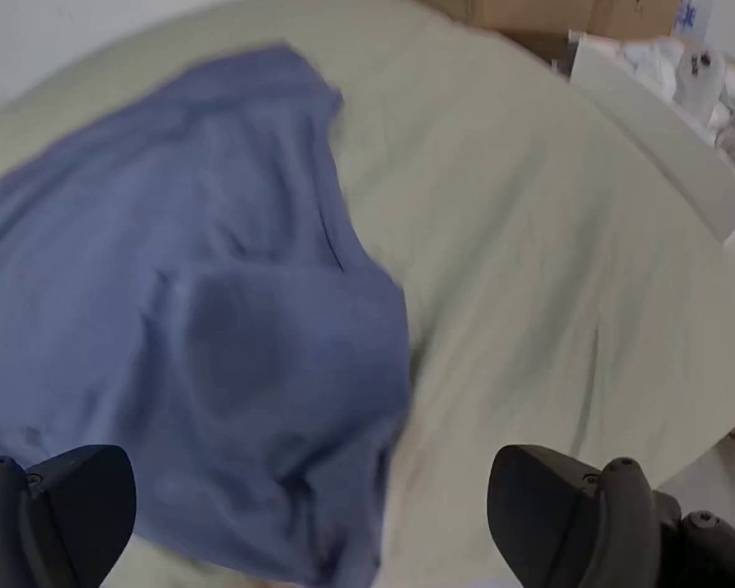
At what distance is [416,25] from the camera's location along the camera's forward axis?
46.2 centimetres

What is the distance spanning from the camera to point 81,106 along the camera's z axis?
409 mm

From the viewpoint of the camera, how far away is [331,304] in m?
0.197

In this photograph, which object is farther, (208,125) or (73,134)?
(73,134)

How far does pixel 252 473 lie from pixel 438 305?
135mm

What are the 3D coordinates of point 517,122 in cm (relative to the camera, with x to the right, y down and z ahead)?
(15.2, -16.4, 30.4)

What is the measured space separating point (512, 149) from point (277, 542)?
32.7 cm

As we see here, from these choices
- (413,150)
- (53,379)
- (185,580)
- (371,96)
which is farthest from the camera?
(371,96)

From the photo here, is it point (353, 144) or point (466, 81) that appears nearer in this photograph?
point (353, 144)

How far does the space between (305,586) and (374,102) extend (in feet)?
1.249

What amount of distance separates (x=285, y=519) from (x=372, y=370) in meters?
0.087

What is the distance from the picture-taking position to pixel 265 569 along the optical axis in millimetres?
130

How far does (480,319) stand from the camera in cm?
19.8

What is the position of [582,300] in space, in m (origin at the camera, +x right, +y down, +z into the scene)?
(0.140, 0.004, 0.205)

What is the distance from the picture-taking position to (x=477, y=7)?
433 millimetres

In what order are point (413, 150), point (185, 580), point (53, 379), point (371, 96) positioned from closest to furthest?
point (185, 580) → point (53, 379) → point (413, 150) → point (371, 96)

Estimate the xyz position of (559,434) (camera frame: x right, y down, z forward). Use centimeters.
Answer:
(10.5, 7.4, 16.4)

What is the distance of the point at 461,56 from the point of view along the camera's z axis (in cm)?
38.9

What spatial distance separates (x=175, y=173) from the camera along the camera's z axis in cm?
26.9

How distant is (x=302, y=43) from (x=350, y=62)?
0.120 metres

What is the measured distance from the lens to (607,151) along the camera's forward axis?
11.36 inches

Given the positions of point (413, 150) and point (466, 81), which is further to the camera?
point (466, 81)

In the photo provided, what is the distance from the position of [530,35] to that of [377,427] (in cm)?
65.2
